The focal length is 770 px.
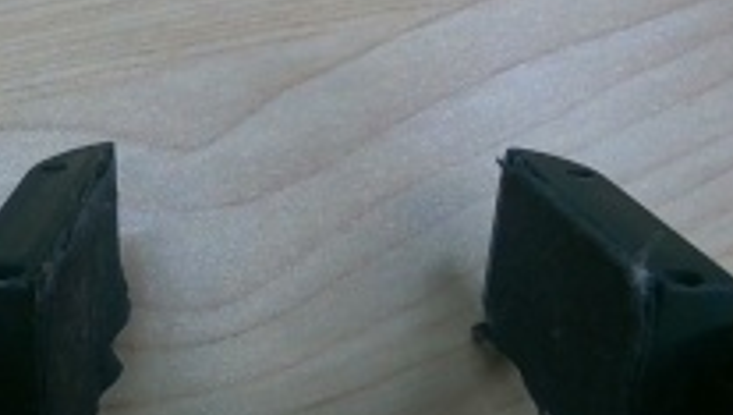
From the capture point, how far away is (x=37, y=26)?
0.119 meters

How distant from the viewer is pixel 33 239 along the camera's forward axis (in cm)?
6.9

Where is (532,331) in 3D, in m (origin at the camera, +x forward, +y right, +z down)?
(0.090, 0.018, 0.014)

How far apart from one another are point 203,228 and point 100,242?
2.8 cm

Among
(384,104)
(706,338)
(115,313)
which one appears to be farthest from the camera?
(384,104)

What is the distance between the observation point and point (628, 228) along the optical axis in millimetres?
80

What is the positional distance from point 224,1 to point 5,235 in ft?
0.225

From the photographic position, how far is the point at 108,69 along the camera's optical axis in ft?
0.388

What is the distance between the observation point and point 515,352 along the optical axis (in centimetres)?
10.0

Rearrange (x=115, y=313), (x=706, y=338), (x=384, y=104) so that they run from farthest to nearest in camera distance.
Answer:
(x=384, y=104) → (x=115, y=313) → (x=706, y=338)

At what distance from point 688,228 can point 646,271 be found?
0.055 meters

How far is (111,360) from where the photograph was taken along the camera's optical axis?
98mm

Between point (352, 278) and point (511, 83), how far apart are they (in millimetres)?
43

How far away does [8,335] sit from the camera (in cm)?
6.4

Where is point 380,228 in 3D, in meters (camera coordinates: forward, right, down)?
(0.115, 0.002, 0.003)

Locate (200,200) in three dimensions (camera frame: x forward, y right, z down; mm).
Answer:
(112, -25, -1)

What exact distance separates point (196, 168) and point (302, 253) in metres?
0.021

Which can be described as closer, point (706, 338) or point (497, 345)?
point (706, 338)

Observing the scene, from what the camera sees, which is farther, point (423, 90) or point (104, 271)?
point (423, 90)

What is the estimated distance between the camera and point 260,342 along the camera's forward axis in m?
0.106

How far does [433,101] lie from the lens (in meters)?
0.125

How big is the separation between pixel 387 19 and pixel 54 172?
67mm
